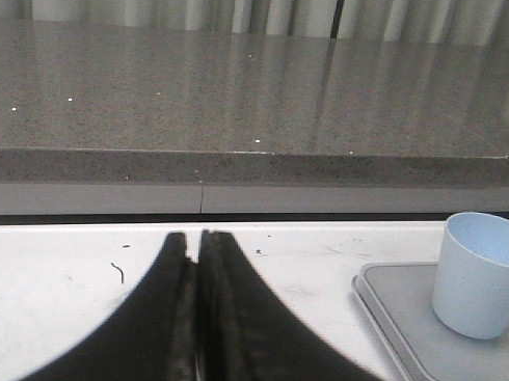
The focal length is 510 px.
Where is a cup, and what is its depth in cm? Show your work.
Pixel: (484, 281)
Endpoints: (474, 338), (496, 216)
Span in pixels = √((496 - 474)² + (338 - 216)²) = 124 px
Real span ≈ 10.2 cm
Depth = focal length × real span / span in pixels = 510 × 10.2 / 124 = 42.0 cm
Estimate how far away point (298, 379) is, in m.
0.06
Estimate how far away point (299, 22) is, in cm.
122.2
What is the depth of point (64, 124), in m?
0.61
